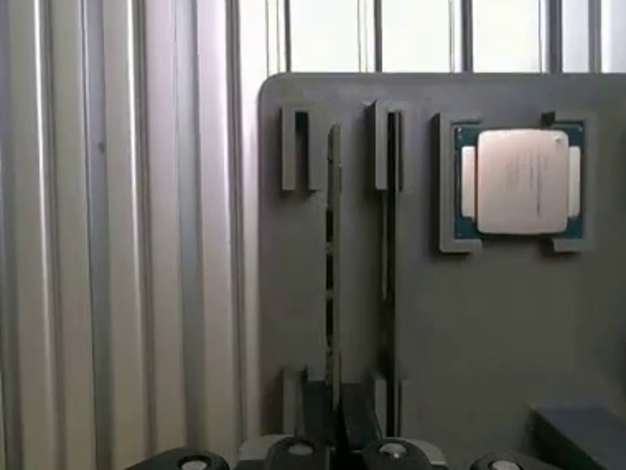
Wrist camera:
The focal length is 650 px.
need distance the grey holder plate at (490, 343) to point (247, 437)
Reply in plain English. -> The Euclidean distance from the grey holder plate at (490, 343) to point (247, 437) measures 113 millimeters.
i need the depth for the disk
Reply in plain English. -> No disk in view, so I can't say.
I'm wondering how far point (460, 373) is from the processor chip at (516, 178). Reply in plain English. -> The segment joining the processor chip at (516, 178) and point (460, 373) has a length of 86 millimeters.
Quick one: depth of point (325, 47)? Reply in plain English. -> The range from the camera to point (325, 47) is 280 millimeters.
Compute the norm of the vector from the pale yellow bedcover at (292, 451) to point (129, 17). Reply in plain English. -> This image doesn't seem to have a pale yellow bedcover in it.
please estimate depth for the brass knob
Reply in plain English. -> I'd need a view that shows the brass knob, and this one doesn't.
Range to point (559, 18)? Reply in plain English. -> From the viewpoint of this photo, point (559, 18) is 289 millimeters away.
